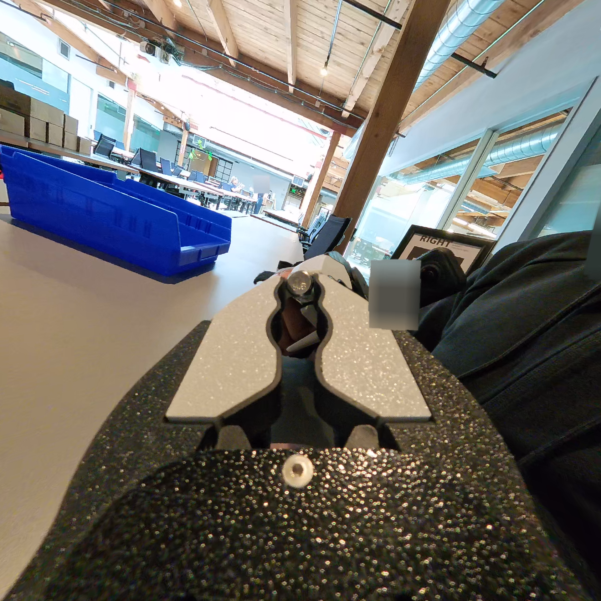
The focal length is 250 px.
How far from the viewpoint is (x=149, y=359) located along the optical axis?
0.748 ft

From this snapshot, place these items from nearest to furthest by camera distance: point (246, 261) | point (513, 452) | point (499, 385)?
point (513, 452) < point (499, 385) < point (246, 261)

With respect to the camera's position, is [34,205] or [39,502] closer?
[39,502]

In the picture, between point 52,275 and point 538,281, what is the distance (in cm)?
54.7

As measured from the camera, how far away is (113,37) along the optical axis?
192.98 inches

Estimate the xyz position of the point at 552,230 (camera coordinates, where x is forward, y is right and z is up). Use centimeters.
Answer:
(175.4, 175.2, 48.4)

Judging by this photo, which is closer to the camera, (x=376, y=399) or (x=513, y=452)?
(x=376, y=399)

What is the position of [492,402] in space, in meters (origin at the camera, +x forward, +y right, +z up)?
(0.213, 0.162, -0.086)

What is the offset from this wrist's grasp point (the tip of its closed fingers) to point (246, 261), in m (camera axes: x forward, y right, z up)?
(0.542, -0.148, 0.096)

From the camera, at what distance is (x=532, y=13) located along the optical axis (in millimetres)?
2384

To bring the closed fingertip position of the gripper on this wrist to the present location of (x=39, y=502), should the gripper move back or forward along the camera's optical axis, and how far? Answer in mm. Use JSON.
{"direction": "back", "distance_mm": 25}

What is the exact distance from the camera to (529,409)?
19.3cm

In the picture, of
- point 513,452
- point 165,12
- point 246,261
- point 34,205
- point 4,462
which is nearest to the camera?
point 4,462

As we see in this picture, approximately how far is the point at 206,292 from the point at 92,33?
788.6 cm

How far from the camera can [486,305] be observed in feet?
0.943

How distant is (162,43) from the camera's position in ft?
14.577

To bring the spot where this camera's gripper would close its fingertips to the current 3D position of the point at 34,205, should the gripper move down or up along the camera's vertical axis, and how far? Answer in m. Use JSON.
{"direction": "up", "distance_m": 0.136}

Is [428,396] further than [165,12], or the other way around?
[165,12]

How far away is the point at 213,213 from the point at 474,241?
68.2cm

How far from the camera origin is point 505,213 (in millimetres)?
3989

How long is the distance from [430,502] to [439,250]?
0.722 ft

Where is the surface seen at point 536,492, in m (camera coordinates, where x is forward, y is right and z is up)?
(0.166, 0.155, -0.126)

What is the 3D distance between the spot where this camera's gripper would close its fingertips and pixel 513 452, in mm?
203

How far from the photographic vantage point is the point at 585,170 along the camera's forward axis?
65.18 inches

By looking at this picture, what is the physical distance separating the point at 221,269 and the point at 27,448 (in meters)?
0.438

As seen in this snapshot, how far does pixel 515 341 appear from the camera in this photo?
0.778ft

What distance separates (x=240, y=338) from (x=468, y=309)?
31.2 cm
